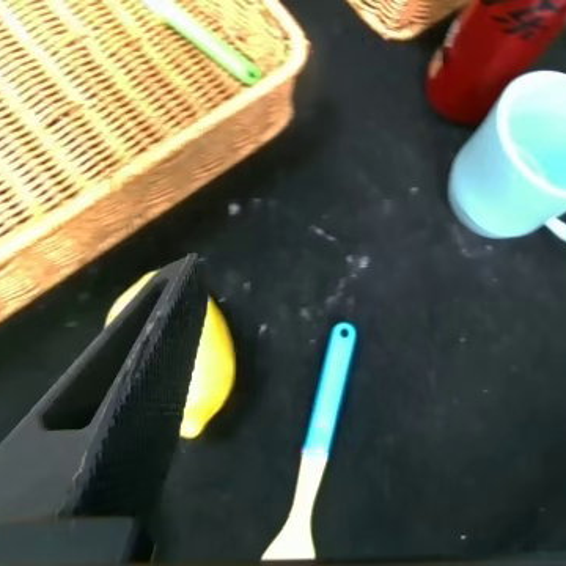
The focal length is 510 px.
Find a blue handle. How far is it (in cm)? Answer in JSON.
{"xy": [341, 335], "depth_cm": 31.0}
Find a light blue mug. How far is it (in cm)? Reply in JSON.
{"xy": [516, 181], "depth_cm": 28.4}
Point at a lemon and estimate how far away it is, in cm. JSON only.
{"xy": [213, 376], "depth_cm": 25.6}
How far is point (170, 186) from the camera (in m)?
0.29
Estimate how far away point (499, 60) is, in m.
0.31
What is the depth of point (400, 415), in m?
0.32
